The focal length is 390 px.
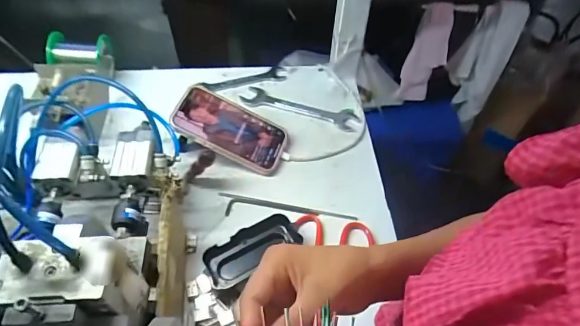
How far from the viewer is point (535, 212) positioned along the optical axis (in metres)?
0.27

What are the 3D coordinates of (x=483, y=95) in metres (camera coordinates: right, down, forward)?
(0.496, -0.172, 1.009)

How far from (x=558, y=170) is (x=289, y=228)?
0.28 metres

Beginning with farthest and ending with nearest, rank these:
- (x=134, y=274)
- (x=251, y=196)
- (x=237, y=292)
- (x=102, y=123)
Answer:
(x=102, y=123)
(x=251, y=196)
(x=237, y=292)
(x=134, y=274)

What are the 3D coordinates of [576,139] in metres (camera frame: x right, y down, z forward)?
(0.186, -0.015, 0.255)

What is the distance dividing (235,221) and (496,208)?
294 millimetres

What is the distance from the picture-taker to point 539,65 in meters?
1.05

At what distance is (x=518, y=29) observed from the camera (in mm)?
895

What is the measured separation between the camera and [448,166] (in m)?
1.17

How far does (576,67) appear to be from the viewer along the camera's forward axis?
117.3 centimetres

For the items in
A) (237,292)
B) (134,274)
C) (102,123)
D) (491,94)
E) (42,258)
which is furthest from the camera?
(491,94)

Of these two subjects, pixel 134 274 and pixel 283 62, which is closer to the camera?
pixel 134 274

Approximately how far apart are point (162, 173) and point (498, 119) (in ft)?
3.32

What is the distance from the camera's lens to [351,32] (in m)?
0.58

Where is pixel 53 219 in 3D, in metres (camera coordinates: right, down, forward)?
(-0.226, 0.054, 0.375)

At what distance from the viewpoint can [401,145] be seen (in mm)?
1127

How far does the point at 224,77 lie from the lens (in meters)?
0.65

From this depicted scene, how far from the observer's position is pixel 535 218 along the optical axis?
0.873 feet

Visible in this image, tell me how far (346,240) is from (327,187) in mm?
73

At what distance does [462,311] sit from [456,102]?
94.3 cm

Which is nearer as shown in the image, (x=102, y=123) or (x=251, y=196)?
(x=251, y=196)

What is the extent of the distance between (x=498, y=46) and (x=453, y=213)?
0.54 m

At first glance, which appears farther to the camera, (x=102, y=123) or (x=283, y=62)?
(x=283, y=62)
